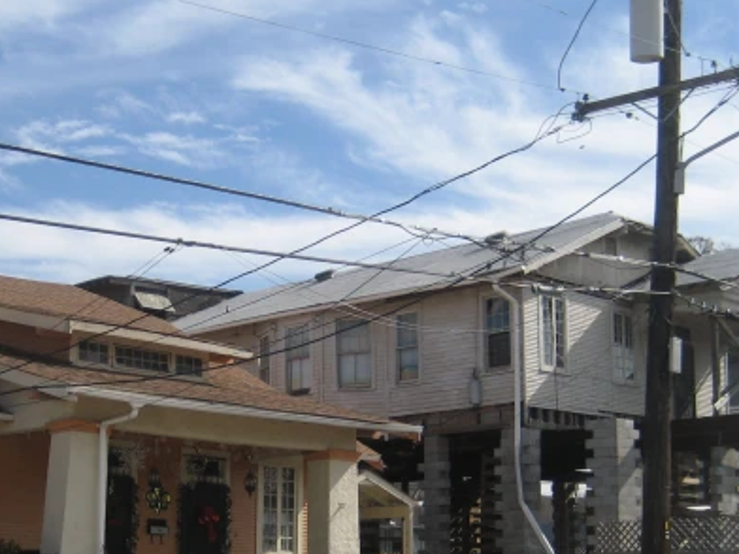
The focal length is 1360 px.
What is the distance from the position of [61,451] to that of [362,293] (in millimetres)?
12145

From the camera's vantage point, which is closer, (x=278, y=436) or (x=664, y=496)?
(x=664, y=496)

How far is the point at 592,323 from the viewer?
28.3m

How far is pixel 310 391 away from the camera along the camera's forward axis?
30570 millimetres

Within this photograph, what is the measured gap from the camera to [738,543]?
21.5 metres

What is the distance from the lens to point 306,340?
3082cm

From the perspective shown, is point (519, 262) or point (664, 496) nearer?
point (664, 496)

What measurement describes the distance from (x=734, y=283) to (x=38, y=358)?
1418 cm

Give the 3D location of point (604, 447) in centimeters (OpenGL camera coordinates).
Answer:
(447, -326, -2601)

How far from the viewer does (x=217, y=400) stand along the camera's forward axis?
1965cm

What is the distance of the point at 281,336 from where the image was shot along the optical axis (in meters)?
31.2

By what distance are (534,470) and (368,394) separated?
14.9 ft

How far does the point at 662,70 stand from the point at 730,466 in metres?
12.0

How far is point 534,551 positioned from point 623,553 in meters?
4.35

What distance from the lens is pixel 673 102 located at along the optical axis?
17977 millimetres

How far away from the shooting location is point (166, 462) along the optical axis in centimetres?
2258

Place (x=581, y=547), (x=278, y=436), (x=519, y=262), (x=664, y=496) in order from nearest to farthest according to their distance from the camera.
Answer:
1. (x=664, y=496)
2. (x=278, y=436)
3. (x=519, y=262)
4. (x=581, y=547)

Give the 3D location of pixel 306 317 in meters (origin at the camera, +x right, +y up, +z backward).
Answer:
(-1.42, -0.92, -30.64)

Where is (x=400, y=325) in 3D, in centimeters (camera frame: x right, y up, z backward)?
(65, -102, -2874)

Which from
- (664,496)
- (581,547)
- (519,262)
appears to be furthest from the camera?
(581,547)

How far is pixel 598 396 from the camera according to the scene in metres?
28.2

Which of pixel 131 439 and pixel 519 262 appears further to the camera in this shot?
pixel 519 262

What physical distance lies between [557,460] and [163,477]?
37.7ft
